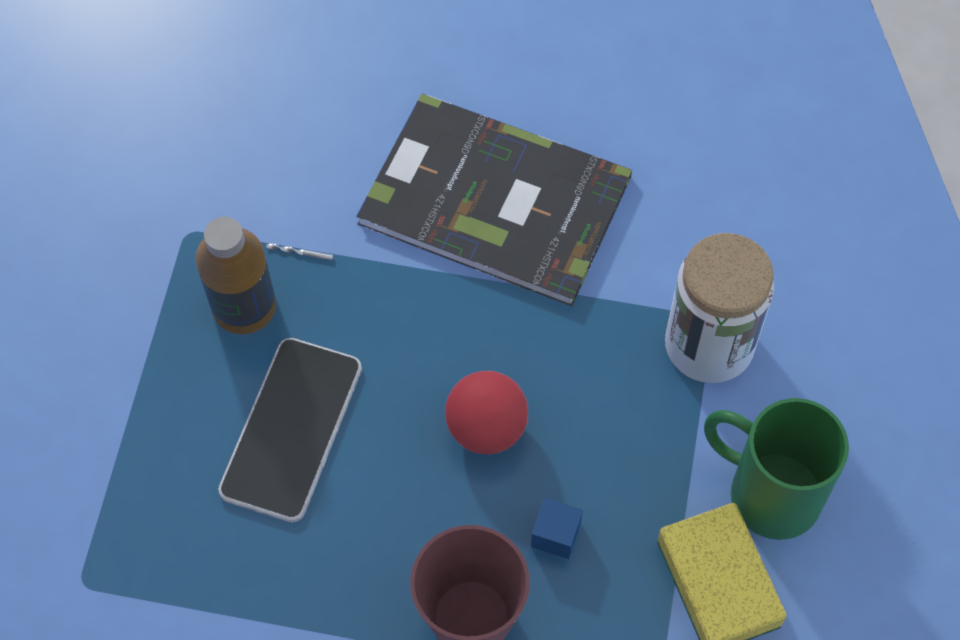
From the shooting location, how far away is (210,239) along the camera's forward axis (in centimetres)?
135.1

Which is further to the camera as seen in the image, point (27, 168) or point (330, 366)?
point (27, 168)

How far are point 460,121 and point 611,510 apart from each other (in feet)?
1.242

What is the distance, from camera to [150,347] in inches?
57.10

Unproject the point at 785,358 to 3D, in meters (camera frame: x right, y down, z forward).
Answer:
(0.255, 0.032, 1.443)

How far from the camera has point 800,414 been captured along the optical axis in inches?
52.10

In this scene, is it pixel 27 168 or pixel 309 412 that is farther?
pixel 27 168

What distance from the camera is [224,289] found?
1381 millimetres

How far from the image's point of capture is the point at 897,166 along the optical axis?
4.998 ft

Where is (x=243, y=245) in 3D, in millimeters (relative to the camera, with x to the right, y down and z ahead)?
(-187, -59, 1366)

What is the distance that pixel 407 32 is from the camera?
158.9cm

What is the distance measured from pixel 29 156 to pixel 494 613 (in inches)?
23.06

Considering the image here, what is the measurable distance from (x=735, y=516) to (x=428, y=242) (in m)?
0.351

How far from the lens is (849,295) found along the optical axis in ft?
4.817

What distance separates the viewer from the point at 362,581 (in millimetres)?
1360

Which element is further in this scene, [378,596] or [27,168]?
[27,168]

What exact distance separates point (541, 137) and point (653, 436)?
29.1 centimetres
